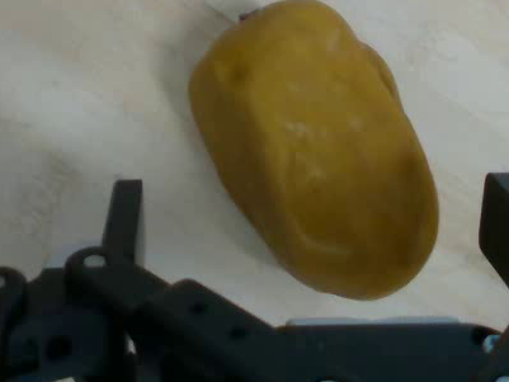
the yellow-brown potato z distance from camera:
21.0 cm.
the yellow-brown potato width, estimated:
5.7 cm.
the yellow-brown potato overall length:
9.0 cm.
